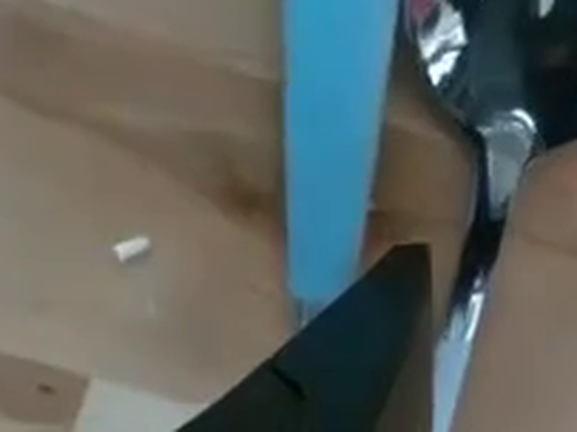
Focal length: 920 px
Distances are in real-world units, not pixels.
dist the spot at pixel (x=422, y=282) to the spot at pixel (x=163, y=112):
4.0 cm
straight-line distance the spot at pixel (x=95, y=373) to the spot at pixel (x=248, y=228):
2.8 cm
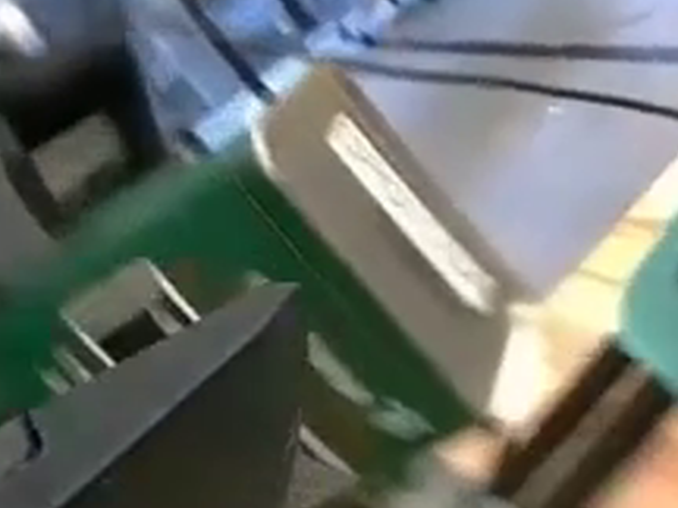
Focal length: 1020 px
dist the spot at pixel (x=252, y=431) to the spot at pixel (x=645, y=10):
342.4 cm
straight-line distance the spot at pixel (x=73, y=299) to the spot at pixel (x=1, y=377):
2.1 cm
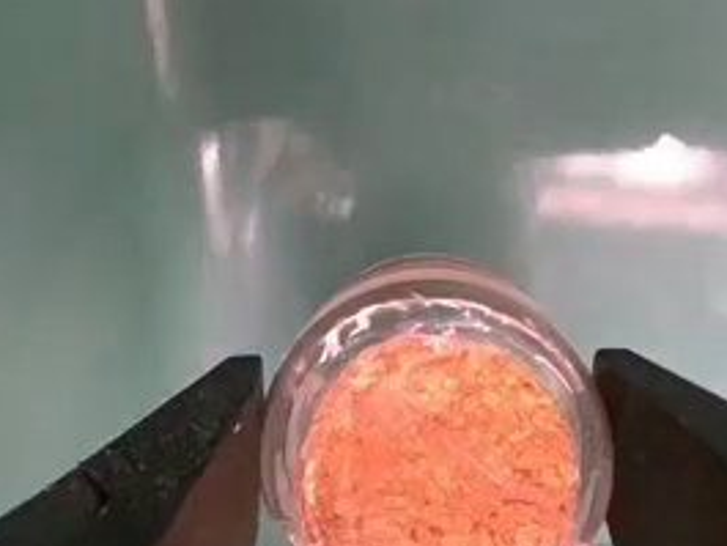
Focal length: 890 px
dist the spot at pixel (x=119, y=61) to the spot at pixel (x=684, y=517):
11.5 cm
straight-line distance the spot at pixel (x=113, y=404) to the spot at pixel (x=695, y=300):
11.5 cm
